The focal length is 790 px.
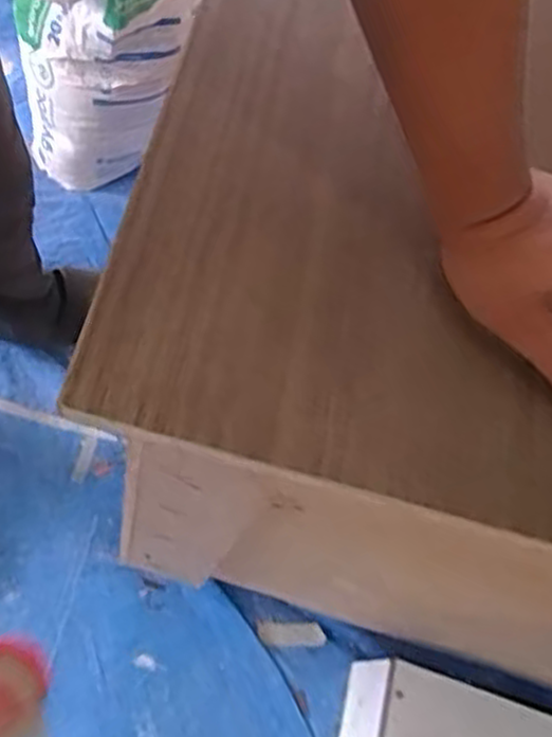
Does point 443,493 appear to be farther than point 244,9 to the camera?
No

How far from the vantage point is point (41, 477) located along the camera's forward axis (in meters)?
1.13

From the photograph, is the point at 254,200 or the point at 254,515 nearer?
the point at 254,200

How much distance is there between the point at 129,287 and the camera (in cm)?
41.1

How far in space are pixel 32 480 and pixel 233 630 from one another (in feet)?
1.10

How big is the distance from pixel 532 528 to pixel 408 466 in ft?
0.20

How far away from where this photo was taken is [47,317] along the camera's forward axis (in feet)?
3.64

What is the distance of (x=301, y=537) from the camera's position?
690 millimetres

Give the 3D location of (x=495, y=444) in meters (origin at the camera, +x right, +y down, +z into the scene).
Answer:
(0.103, 0.032, 0.405)

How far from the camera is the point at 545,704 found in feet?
3.18

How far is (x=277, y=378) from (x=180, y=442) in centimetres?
5.8

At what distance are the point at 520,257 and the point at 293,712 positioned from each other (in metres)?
0.85

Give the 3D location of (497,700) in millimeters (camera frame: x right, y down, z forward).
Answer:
(230, 343, 968)

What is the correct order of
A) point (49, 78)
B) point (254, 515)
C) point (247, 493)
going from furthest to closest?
point (49, 78), point (254, 515), point (247, 493)

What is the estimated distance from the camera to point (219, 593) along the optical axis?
1.12 m

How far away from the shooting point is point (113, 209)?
1.28m

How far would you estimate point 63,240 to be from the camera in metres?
1.25

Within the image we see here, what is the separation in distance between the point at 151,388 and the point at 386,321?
0.13 m

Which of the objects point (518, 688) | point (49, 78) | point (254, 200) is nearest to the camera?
point (254, 200)

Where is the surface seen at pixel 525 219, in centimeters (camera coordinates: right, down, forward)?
(12.3, -7.7, 40.2)

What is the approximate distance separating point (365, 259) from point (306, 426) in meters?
0.10

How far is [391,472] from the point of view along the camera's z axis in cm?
39.5
